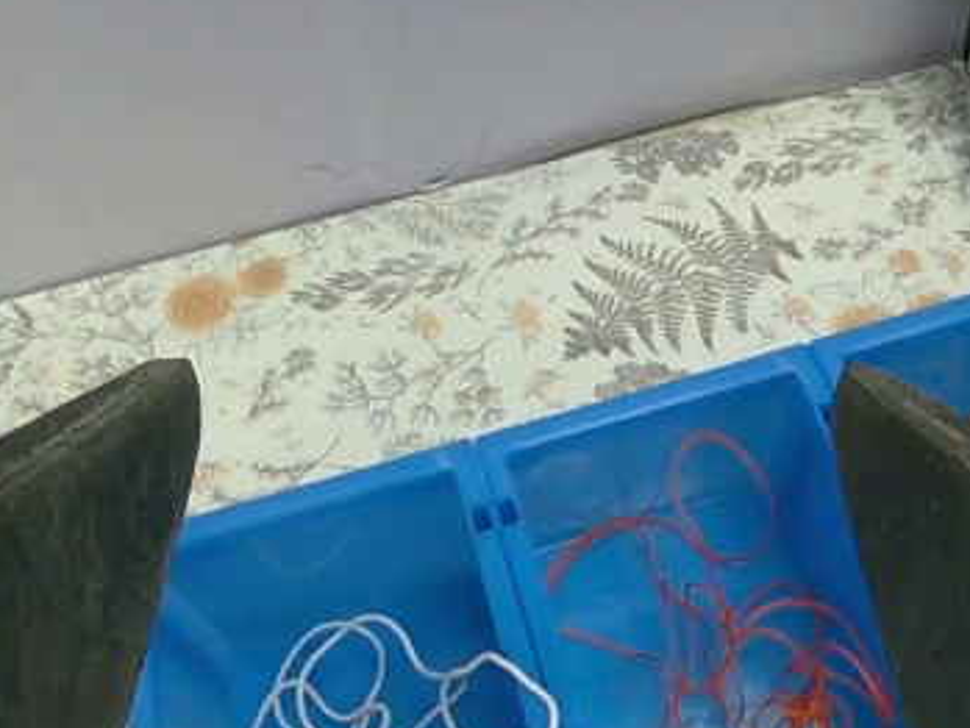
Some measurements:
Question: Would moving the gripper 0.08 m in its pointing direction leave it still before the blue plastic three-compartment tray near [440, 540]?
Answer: Yes.

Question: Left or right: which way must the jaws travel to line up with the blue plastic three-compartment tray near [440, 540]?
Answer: I'd say left.

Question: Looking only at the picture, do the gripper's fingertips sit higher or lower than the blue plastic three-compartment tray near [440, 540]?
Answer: The gripper's fingertips are higher in the picture.

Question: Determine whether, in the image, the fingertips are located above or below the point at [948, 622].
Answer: The fingertips appear above the point at [948, 622] in the image.

